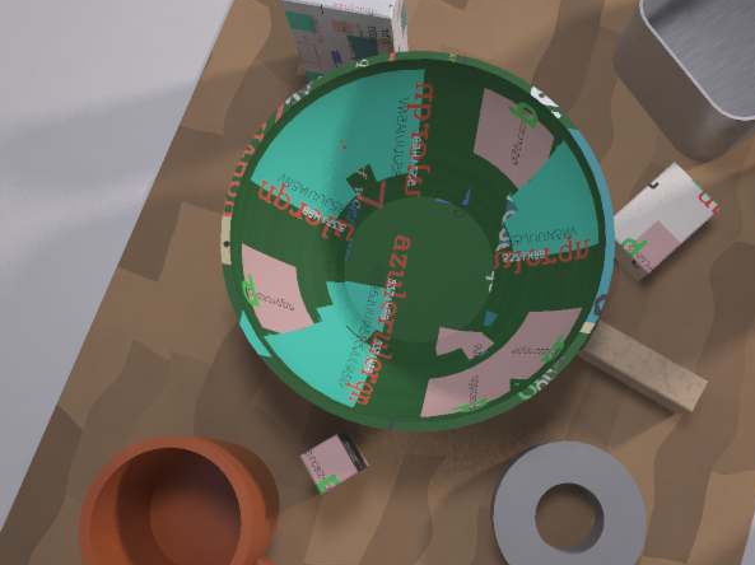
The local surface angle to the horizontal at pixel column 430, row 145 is 53 deg.
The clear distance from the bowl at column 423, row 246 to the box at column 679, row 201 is 30 mm.
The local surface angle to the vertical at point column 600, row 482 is 90 deg.
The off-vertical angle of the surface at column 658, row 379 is 90 deg.
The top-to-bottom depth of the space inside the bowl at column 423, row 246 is 67 mm.
